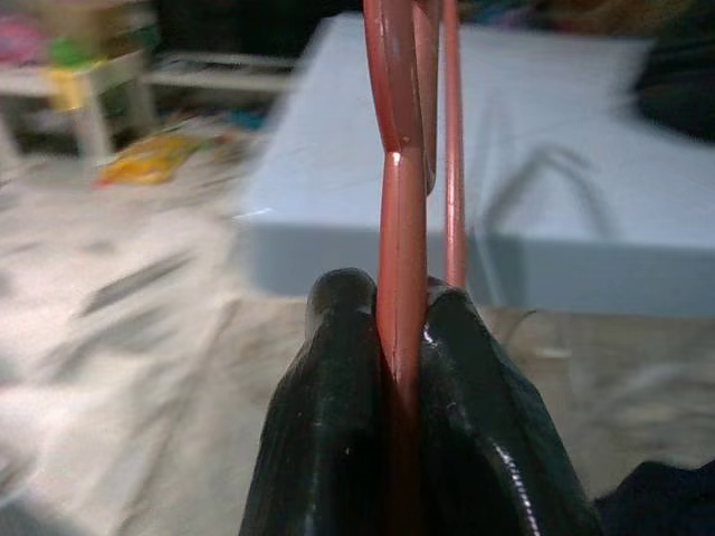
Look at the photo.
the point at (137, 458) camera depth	895 mm
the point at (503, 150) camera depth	282 mm
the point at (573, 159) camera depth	278 mm
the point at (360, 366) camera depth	62 mm
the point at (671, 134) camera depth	338 mm
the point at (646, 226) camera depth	212 mm
